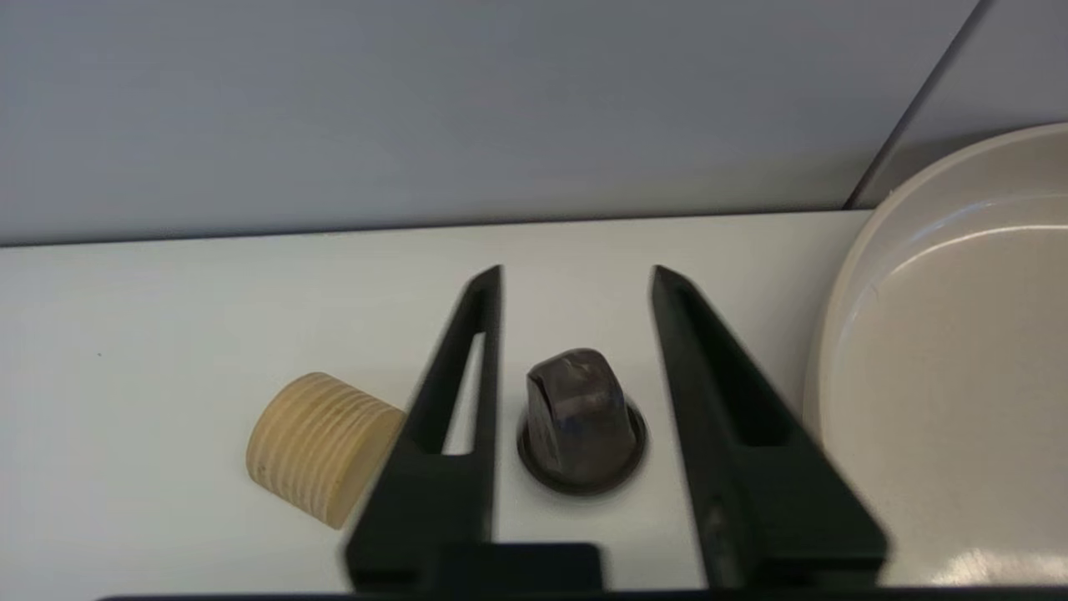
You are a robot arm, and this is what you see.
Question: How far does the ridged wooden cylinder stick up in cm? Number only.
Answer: 1.9

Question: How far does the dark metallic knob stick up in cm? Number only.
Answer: 2.6

